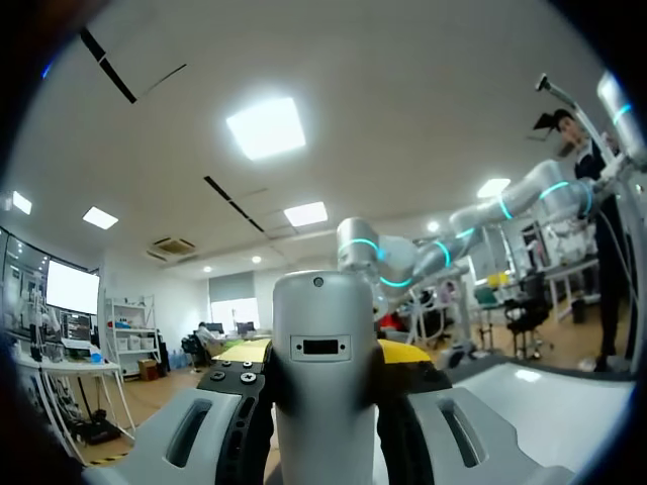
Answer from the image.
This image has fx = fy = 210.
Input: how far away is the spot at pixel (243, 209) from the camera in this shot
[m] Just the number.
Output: 2.902
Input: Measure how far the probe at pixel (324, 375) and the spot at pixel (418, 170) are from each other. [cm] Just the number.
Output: 311.6
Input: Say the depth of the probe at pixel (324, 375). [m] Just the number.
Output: 0.077
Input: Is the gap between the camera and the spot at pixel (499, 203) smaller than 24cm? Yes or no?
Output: No
